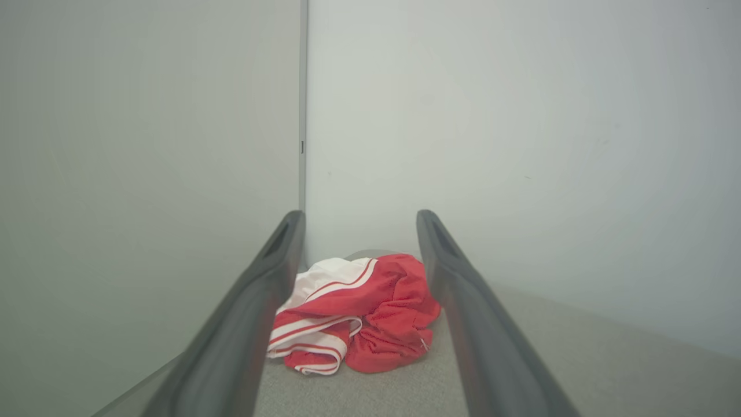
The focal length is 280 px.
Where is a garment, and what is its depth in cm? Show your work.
Position in the image: (359, 315)
Opposite edges: (349, 261), (357, 370)
Size in pixels = sqrt((357 - 349)^2 + (370 - 261)^2) = 109 px
Actual size ≈ 13.9 cm
Depth = focal length * actual size / size in pixels = 280 * 13.9 / 109 = 35.7 cm
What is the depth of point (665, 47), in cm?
43.8
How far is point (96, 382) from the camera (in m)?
0.513
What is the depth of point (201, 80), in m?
0.569
